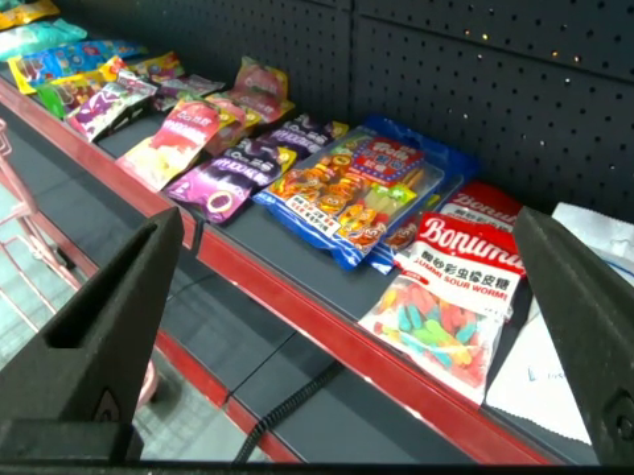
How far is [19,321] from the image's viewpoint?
1.007 metres

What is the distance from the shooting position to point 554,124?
1.561 feet

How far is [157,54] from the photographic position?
0.906 metres

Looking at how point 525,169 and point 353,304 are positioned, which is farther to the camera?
point 525,169

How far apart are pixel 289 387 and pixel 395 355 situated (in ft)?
1.498

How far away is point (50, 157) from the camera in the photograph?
1.284 m

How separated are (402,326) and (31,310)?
3.176 ft

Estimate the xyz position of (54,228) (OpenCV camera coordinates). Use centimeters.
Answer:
(-64.0, -2.1, 106.4)

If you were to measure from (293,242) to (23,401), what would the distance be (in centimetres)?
42.7

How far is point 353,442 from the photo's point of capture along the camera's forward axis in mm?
725

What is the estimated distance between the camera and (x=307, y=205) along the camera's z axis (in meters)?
0.488

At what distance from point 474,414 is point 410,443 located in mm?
402

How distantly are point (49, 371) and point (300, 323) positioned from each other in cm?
39.5

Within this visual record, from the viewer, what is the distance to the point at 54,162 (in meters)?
1.269

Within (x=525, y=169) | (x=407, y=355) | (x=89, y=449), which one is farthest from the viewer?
(x=525, y=169)

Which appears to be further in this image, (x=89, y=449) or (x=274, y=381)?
(x=274, y=381)

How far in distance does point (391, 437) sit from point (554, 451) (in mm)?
430

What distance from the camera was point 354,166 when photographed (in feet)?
1.746

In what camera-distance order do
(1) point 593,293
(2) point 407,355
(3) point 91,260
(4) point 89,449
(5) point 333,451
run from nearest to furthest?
(4) point 89,449 < (1) point 593,293 < (2) point 407,355 < (5) point 333,451 < (3) point 91,260

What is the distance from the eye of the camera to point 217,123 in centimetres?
61.6

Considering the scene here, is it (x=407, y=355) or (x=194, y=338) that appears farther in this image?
(x=194, y=338)

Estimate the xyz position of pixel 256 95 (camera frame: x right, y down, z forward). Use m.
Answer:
(-0.099, -0.236, 0.729)

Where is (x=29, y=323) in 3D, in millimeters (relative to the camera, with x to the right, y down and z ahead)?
(-646, 195, 980)
